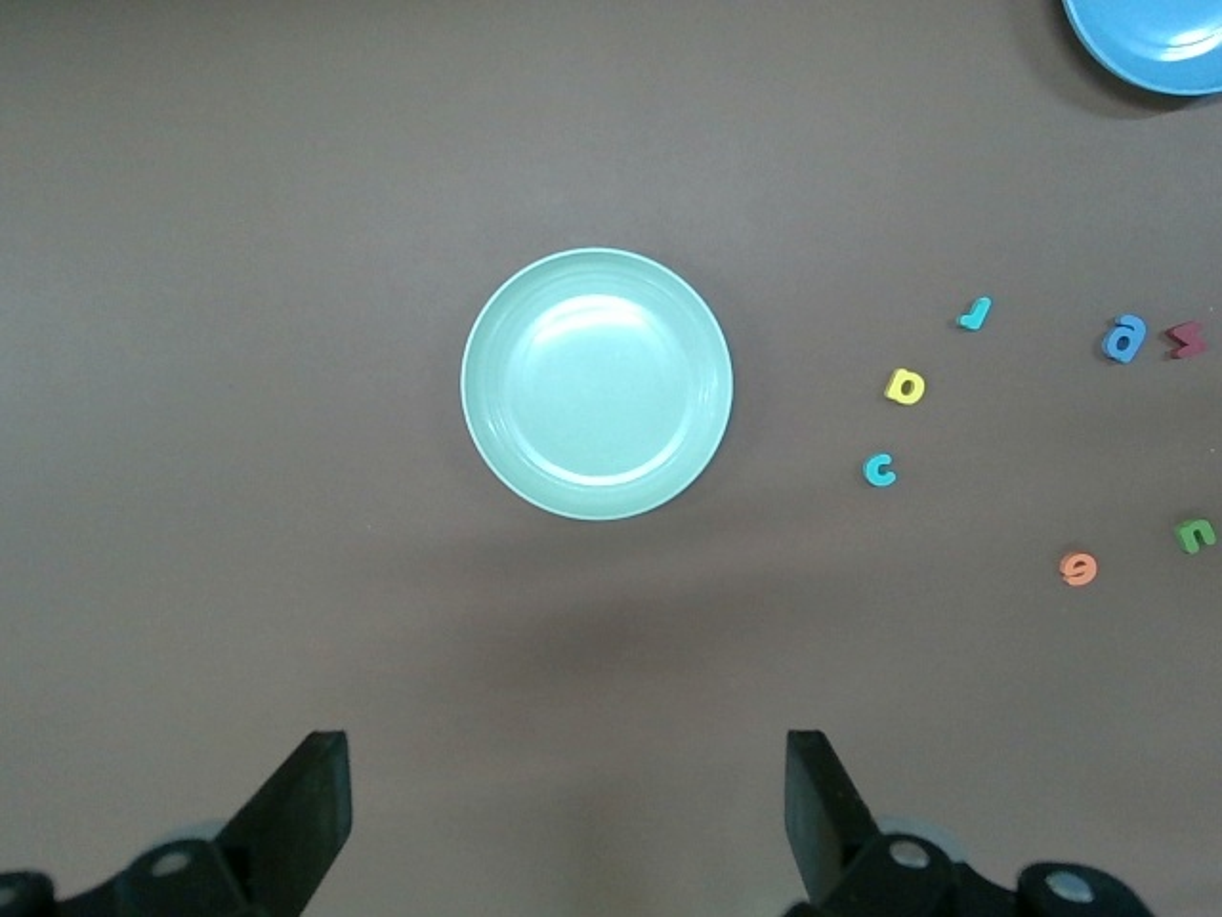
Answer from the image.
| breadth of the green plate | 19.7 centimeters |
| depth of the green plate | 55.5 centimeters |
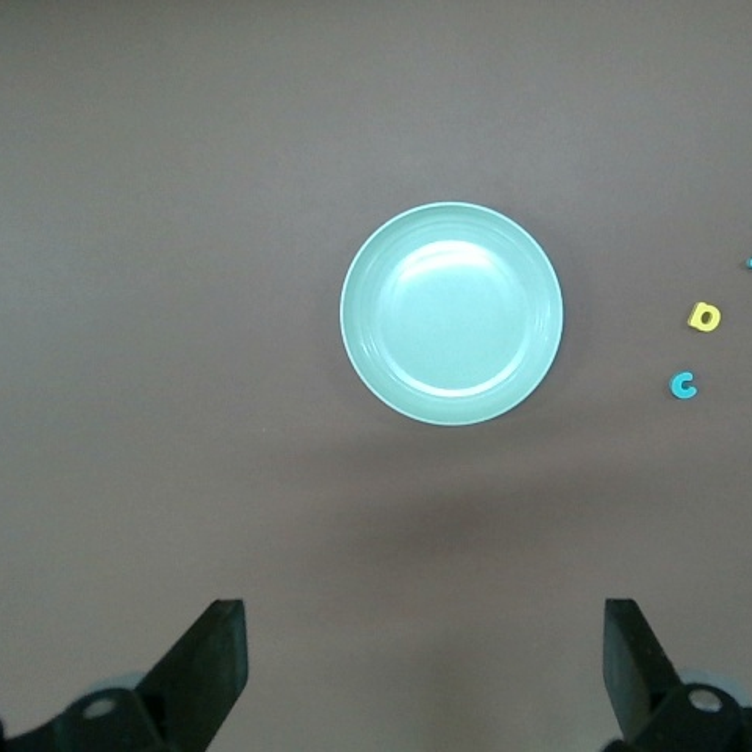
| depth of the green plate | 55.5 centimeters |
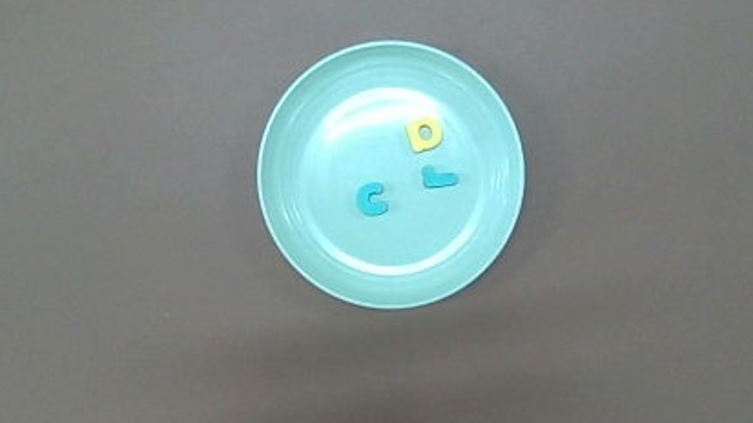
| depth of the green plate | 54.0 centimeters |
